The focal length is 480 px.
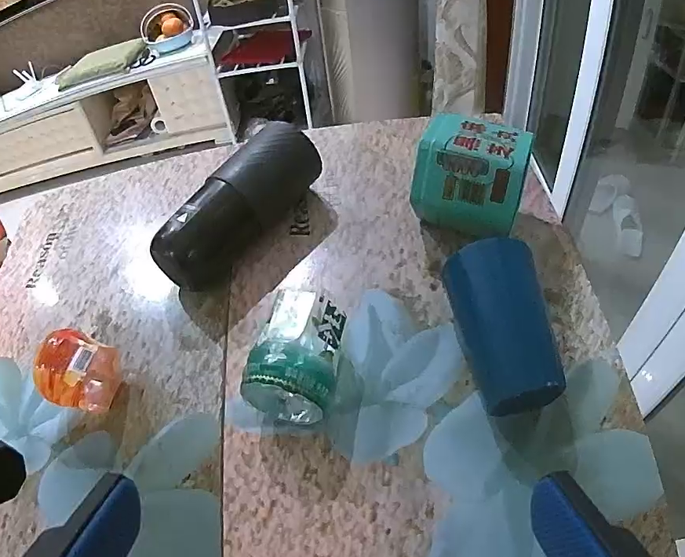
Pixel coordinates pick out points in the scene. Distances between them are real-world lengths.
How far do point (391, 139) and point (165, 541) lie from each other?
1.561ft

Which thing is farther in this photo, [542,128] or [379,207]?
[542,128]

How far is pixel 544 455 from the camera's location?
30.8cm

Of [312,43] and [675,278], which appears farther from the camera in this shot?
[312,43]

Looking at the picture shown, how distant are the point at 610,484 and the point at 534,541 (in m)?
0.073

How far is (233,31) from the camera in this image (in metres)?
1.755

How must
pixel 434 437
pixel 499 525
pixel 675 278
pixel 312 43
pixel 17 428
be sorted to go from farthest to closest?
pixel 312 43 > pixel 675 278 > pixel 17 428 > pixel 434 437 > pixel 499 525

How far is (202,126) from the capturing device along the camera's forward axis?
5.906ft

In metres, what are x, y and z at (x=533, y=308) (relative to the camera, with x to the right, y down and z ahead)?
(0.132, 0.018, 0.315)

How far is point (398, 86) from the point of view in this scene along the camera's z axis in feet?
5.456

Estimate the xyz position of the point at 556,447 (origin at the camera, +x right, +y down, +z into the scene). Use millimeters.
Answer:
(157, 119, 311)

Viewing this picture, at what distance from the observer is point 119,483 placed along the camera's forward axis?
98 millimetres

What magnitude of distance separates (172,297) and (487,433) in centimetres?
30.3

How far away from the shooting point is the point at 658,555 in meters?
0.245

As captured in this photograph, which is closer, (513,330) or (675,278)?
(513,330)

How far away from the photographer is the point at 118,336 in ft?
1.352

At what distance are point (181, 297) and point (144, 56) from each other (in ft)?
5.352

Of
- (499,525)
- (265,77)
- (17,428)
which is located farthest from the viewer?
(265,77)

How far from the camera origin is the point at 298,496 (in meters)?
0.308

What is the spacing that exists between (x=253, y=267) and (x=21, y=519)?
0.315 meters

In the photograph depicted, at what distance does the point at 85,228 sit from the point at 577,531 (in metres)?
0.579

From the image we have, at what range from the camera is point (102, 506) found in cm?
8.9

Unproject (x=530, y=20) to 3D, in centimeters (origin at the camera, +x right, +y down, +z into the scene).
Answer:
(58.8, -83.8, 129.9)
